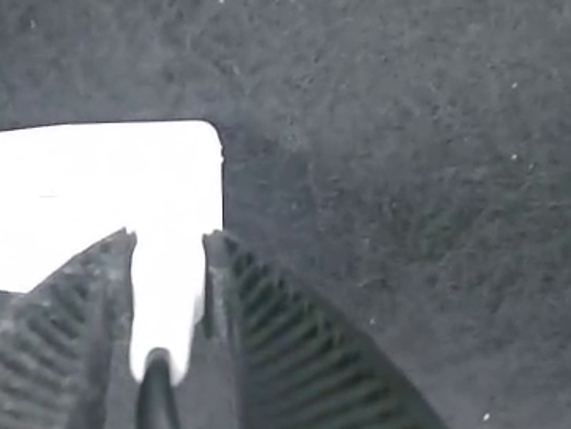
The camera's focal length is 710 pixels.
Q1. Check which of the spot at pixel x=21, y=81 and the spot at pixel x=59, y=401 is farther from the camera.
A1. spot at pixel x=21, y=81

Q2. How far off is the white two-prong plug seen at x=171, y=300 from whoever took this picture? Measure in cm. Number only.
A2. 12.4

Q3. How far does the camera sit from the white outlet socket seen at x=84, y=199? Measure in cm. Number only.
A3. 13.7

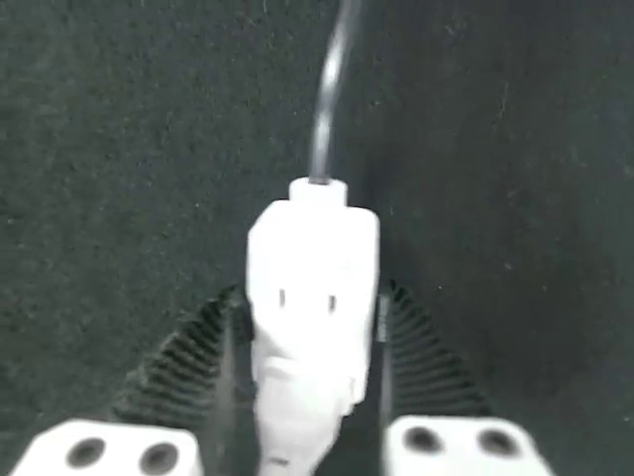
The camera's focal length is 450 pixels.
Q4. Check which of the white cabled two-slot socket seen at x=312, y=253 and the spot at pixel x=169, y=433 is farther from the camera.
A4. white cabled two-slot socket seen at x=312, y=253

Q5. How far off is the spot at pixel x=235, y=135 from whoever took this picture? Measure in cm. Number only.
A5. 12.3

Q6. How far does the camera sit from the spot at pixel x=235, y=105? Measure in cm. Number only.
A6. 12.2

